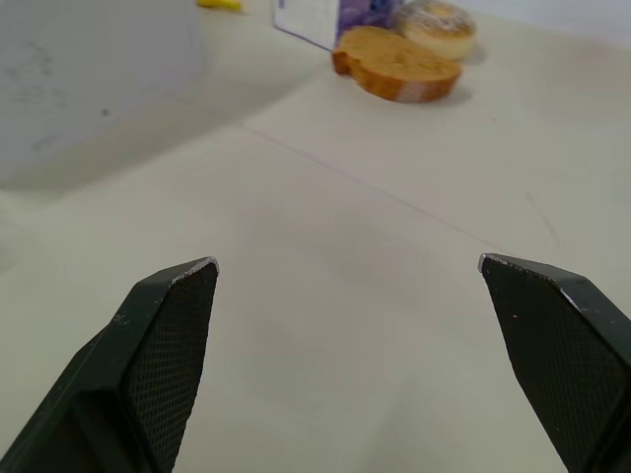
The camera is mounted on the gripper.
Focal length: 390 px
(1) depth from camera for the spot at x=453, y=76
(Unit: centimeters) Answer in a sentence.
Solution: The spot at x=453, y=76 has a depth from the camera of 35.1 centimeters.
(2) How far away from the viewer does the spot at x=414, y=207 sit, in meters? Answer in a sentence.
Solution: The spot at x=414, y=207 lies at roughly 0.270 meters from the camera.
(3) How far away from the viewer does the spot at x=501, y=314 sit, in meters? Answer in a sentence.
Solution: In this image, the depth of the spot at x=501, y=314 is roughly 0.094 meters.
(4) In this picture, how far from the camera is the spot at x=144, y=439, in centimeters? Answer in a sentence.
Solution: The spot at x=144, y=439 appears at a camera distance of 6.1 centimeters.
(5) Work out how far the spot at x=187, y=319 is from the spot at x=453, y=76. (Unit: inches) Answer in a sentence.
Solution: The 3D distance between the spot at x=187, y=319 and the spot at x=453, y=76 comes to 13.8 inches.
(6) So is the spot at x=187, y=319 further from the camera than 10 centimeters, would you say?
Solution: No
